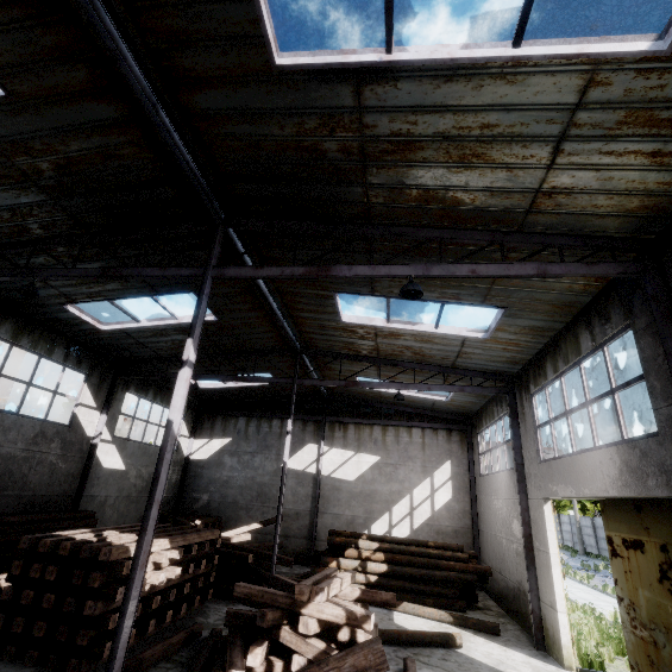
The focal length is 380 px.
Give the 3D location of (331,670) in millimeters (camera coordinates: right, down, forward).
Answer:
(-45, 2717, 3186)

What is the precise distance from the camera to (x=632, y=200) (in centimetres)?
600

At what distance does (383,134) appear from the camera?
18.4ft

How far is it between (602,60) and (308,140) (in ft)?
12.4

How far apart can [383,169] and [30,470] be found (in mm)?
14424

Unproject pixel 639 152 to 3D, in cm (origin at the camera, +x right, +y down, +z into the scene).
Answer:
(408, -248, 525)

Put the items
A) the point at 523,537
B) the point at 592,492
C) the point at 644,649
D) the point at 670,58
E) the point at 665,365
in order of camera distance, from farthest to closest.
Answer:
the point at 523,537 → the point at 592,492 → the point at 644,649 → the point at 665,365 → the point at 670,58

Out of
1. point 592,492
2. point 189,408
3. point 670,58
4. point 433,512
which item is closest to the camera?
point 670,58

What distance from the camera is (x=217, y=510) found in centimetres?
2093

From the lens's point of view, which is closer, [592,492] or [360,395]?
[592,492]

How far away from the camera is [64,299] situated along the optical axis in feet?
36.7

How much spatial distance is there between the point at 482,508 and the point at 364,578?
692 centimetres

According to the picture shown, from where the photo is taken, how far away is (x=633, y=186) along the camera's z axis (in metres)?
5.76

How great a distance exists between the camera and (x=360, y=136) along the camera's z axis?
5.68m

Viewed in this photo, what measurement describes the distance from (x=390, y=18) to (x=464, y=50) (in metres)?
0.95

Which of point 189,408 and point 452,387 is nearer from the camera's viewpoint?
point 452,387

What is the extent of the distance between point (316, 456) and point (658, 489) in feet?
54.8

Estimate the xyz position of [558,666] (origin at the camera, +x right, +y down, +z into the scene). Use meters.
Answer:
(5.57, 8.30, 10.08)

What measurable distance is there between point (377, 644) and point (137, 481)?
18.0 m

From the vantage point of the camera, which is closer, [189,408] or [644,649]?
[644,649]

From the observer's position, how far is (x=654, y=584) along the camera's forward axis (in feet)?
22.9

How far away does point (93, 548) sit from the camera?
7767 millimetres

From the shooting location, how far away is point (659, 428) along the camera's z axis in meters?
6.53
